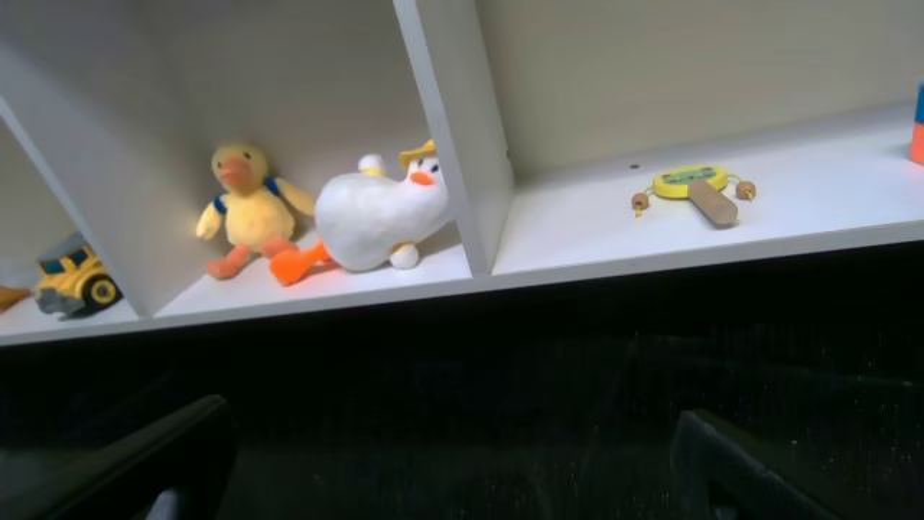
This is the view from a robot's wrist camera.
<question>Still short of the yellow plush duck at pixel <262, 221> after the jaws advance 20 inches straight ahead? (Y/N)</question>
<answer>N</answer>
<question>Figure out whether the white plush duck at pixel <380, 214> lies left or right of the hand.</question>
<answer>left</answer>
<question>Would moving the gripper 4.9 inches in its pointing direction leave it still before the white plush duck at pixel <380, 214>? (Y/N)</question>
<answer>Y</answer>
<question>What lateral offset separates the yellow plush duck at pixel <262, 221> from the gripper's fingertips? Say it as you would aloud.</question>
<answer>eight inches to the left</answer>
